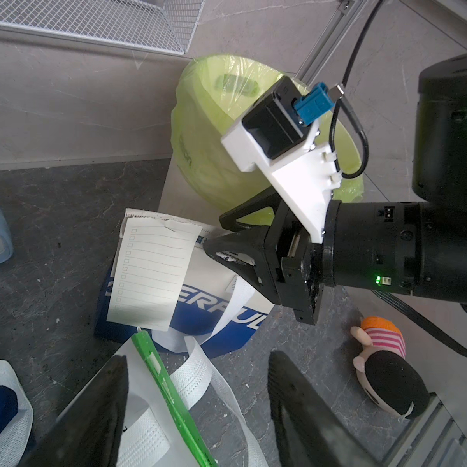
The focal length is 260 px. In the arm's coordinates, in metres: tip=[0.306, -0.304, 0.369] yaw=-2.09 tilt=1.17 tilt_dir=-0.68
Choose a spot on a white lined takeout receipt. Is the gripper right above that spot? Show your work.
White lined takeout receipt: at (154, 271)
Going straight down, the gripper lands at: (142, 405)
Error right in the picture ≈ 0.006 m
Error up in the picture ≈ 0.113 m
Picture right, in the arm's axes = (cos(yaw), sin(yaw)) = (cos(-2.09), sin(-2.09)) = (-0.496, -0.868)
Picture up, in the arm's axes = (-sin(yaw), cos(yaw)) = (0.868, -0.496)
Move = error right × picture right + error up × picture up = 0.006 × (-0.496, -0.868) + 0.113 × (0.868, -0.496) = (0.095, -0.061) m
Goal = tip + move = (0.306, -0.304) + (0.095, -0.061) = (0.401, -0.365) m
Distance to move = √(0.095² + (-0.061)²) = 0.113 m
Lined up (within 0.02 m)? 0.113 ≥ 0.02, so no
